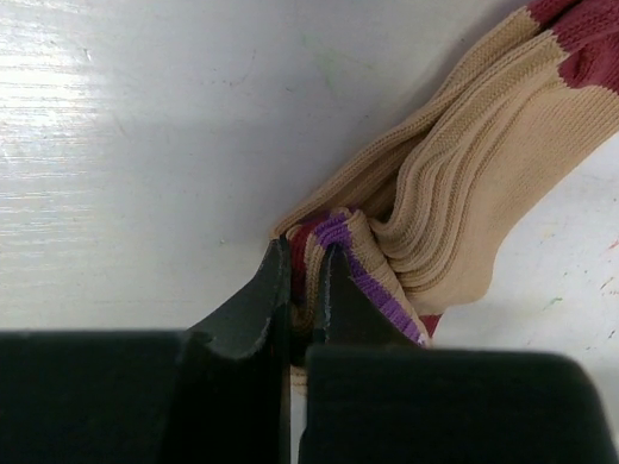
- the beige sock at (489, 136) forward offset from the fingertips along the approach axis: 28 millimetres.
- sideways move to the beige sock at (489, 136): 55 millimetres right.
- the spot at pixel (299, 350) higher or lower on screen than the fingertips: Lower.
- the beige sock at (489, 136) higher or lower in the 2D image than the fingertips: Higher.
